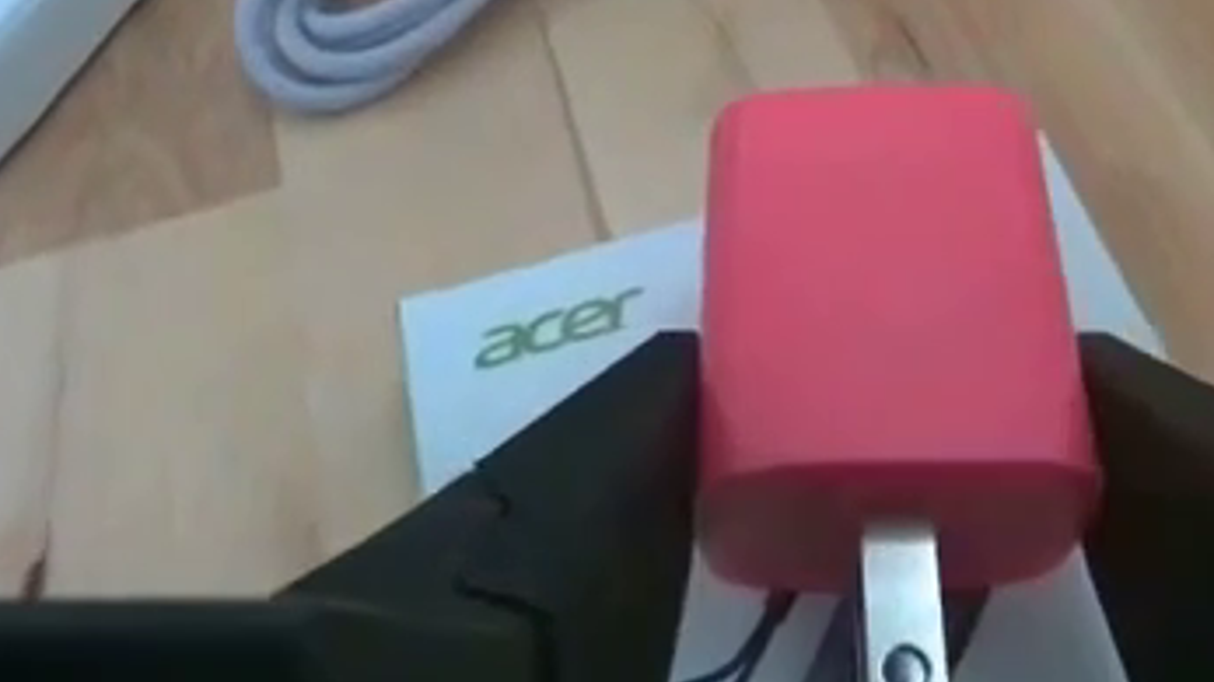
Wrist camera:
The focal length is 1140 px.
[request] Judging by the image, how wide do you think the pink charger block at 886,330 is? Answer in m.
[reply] Around 0.031 meters across.
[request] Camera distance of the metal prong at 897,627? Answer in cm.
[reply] Looks like 9.0 centimeters.
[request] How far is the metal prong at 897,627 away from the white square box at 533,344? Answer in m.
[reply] ~0.059 meters
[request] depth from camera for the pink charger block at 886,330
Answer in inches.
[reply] About 3.7 inches.
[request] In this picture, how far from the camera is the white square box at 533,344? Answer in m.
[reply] The depth is 0.132 meters.
